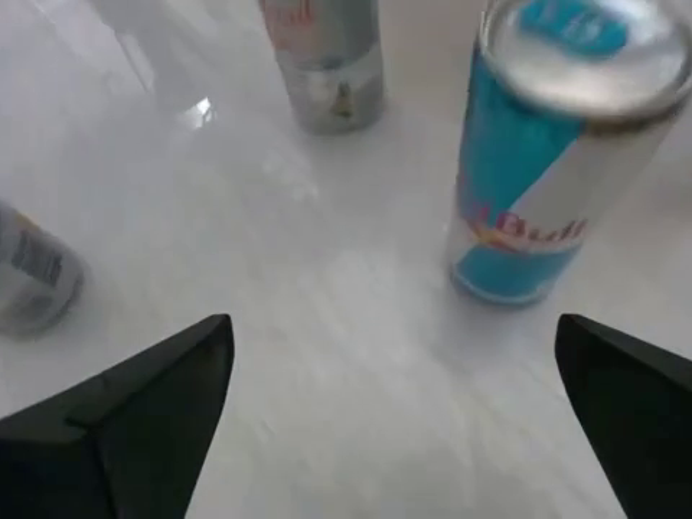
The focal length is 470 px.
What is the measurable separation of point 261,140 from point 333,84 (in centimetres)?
6.3

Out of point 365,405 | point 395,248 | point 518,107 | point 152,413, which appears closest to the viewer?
point 152,413

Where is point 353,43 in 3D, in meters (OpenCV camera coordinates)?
(0.004, -0.102, 0.220)

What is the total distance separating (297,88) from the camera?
24.6 centimetres

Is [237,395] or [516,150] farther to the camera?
[237,395]

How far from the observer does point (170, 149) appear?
0.938ft

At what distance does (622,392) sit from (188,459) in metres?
0.079

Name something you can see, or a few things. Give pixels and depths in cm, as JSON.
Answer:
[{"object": "red bull can", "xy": [567, 144], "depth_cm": 11.2}]

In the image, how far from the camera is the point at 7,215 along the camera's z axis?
211 millimetres

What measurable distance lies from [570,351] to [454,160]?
0.170 meters

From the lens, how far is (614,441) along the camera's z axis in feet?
0.286

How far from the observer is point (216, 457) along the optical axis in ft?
0.674

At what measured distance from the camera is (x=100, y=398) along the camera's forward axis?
0.066m

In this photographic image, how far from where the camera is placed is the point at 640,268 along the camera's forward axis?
215 mm

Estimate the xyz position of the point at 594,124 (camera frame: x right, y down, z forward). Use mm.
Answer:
(57, -31, 105)

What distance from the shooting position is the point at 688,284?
0.684 ft

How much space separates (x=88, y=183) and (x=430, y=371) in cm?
22.8

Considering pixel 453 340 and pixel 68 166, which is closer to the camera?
pixel 453 340
